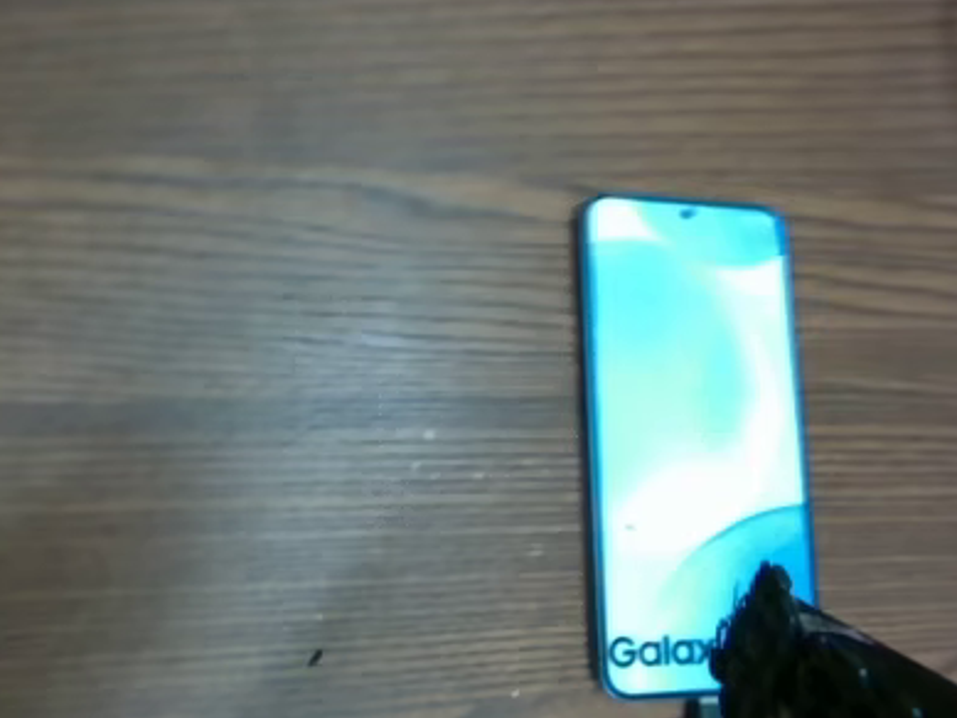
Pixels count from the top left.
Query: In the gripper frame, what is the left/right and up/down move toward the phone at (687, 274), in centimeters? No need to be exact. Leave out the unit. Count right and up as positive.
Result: 11, -2
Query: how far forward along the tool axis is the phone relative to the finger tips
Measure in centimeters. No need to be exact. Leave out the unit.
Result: 18
